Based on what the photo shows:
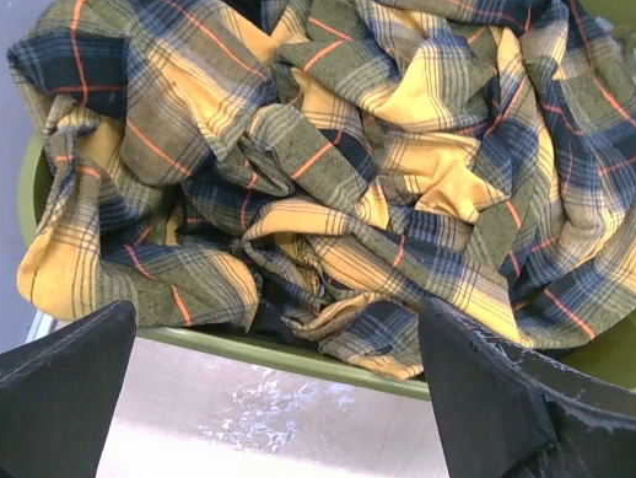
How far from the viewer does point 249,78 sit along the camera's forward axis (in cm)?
26.6

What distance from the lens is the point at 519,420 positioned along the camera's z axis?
3.30 inches

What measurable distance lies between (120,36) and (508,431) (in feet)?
0.727

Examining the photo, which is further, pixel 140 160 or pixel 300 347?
pixel 300 347

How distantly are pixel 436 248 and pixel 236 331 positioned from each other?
0.121 metres

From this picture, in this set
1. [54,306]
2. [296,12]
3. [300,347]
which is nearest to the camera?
[54,306]

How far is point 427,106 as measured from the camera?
26.7 cm

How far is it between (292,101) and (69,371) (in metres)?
0.224

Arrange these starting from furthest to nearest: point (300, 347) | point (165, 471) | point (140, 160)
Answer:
point (165, 471) → point (300, 347) → point (140, 160)

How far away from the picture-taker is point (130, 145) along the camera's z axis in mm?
234

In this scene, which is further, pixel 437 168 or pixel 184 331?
pixel 437 168

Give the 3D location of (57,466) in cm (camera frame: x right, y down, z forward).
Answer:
(-5.5, 4.8, 9.8)

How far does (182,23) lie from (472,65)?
0.166 metres

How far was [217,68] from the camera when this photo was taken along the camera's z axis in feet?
0.853

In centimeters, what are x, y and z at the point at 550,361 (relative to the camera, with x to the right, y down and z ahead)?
(4.7, 2.5, 9.7)

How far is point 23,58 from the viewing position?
0.209 meters

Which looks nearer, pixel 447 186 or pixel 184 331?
pixel 184 331

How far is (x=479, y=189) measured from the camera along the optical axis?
10.70 inches

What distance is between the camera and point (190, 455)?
0.362 metres

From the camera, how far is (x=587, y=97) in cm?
30.4

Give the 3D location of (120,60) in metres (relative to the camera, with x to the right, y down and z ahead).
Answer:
(-0.094, -0.085, 0.221)

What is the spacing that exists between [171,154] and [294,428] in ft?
0.780

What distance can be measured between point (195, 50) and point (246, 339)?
15.7 centimetres
